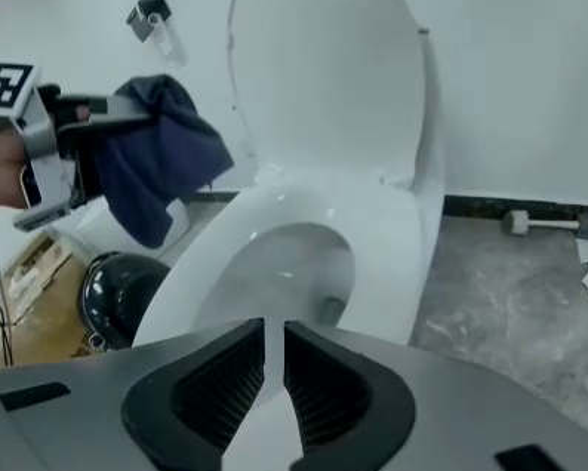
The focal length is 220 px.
<question>Could you estimate how far the spot at 308,67 is from the camera?</question>
<answer>about 302mm</answer>
<question>How far is the spot at 248,58 beyond the spot at 390,294 as seen from the camera?</question>
<answer>about 117mm</answer>
<question>Tell me the distance from the viewpoint to the spot at 427,299.</question>
<answer>about 576mm</answer>
